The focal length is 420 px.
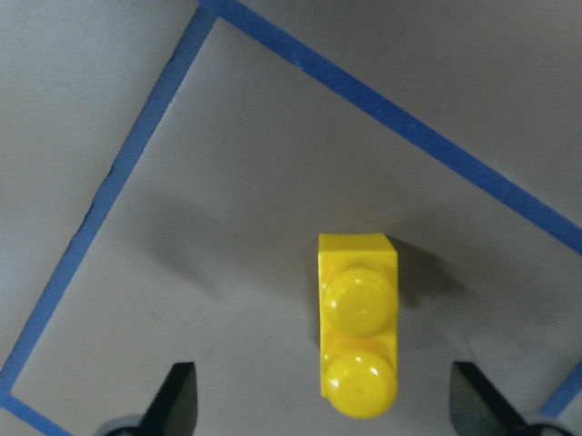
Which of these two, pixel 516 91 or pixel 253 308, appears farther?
pixel 253 308

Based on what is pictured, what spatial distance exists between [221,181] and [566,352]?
182 mm

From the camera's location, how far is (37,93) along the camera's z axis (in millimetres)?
200

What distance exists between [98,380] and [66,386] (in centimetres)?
1.9

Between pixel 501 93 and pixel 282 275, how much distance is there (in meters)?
0.128

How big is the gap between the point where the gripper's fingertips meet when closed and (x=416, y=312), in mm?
64

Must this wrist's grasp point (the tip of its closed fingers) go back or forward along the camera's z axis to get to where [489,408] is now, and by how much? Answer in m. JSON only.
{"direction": "back", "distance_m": 0.044}

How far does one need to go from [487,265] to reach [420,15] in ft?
0.379

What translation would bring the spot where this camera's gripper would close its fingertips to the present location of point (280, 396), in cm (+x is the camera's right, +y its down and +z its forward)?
(-1.9, 3.3, 5.5)

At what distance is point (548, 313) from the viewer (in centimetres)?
19.6

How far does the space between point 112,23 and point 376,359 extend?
0.185 metres

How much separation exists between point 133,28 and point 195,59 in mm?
32

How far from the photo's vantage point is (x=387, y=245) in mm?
174

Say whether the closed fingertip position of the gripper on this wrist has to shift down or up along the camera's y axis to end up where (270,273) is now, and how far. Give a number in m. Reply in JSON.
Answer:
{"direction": "up", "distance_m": 0.031}

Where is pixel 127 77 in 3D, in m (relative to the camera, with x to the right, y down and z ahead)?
(-0.077, -0.066, 0.195)

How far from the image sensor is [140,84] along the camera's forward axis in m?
0.195

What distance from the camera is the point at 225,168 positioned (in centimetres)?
19.8

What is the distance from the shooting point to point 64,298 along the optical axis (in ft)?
0.708

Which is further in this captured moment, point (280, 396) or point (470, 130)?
point (280, 396)

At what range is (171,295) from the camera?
8.30 inches

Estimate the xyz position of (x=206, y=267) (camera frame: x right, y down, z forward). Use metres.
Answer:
(-0.042, 0.023, 0.207)

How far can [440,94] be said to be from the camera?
0.607 ft

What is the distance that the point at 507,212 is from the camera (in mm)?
191

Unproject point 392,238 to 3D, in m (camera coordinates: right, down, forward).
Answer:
(0.046, 0.009, 0.197)

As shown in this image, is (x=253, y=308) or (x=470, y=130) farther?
(x=253, y=308)
